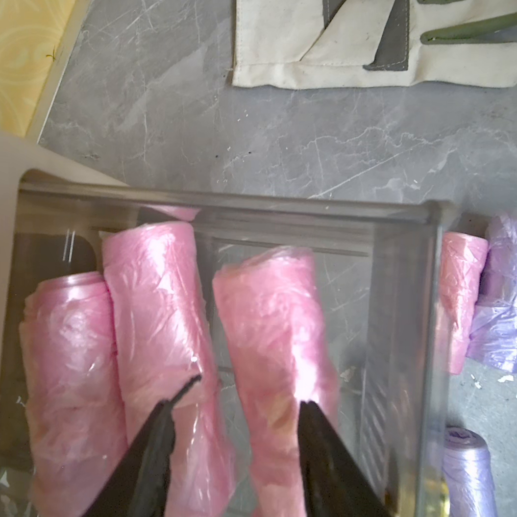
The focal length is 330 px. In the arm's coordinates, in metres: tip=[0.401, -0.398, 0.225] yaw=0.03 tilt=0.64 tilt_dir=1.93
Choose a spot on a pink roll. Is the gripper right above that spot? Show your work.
Pink roll: pixel (151, 270)
Spot straight below the gripper: (284, 324)
Gap right in the picture ~ -0.035 m
Gap up in the picture ~ 0.041 m
Picture right, in the arm's axes = (cos(yaw), sin(yaw)) = (cos(0.03), sin(0.03)) = (1.000, 0.030)
Picture up, in the arm's axes = (-sin(yaw), cos(yaw)) = (-0.030, 1.000)
Move = gap right * picture right + gap up * picture up = -0.035 * (1.000, 0.030) + 0.041 * (-0.030, 1.000) = (-0.036, 0.040) m
Goal = tip + move = (0.401, -0.398) + (-0.036, 0.040) = (0.365, -0.358) m
Length of the move = sqrt((-0.036)**2 + 0.040**2) = 0.054 m
Lined up (within 0.02 m)? 0.054 >= 0.02, so no
